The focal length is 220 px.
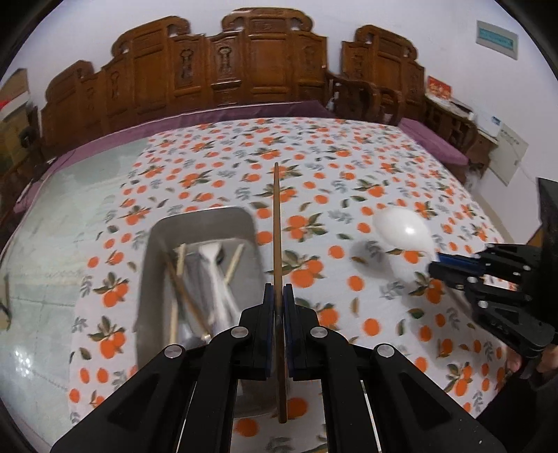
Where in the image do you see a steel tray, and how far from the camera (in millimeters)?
(153, 265), 207 millimeters

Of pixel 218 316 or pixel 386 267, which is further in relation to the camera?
pixel 386 267

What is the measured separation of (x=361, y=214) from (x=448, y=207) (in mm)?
242

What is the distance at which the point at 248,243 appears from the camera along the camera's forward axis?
26.8cm

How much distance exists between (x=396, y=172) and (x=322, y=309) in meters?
0.368

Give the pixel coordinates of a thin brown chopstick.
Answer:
(276,223)

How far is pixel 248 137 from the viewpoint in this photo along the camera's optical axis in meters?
0.479

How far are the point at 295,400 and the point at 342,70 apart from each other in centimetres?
151.3

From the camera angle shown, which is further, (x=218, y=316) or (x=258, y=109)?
(x=258, y=109)

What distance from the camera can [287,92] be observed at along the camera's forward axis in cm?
103.2

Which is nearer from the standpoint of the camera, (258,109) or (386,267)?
(386,267)

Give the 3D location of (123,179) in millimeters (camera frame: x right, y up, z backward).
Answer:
(-346, 127, -373)

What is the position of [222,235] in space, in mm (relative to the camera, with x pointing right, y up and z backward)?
(-71, 3, -264)

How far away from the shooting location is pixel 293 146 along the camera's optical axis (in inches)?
17.87

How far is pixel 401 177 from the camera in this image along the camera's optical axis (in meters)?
0.403

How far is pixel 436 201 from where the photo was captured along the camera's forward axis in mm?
360

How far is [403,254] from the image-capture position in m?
0.269

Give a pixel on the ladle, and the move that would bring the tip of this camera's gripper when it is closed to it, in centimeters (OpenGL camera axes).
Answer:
(401, 228), offset (11.2, 4.2, -4.2)

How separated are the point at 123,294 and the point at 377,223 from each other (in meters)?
0.303

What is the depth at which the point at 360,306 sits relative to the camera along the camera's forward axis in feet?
0.729
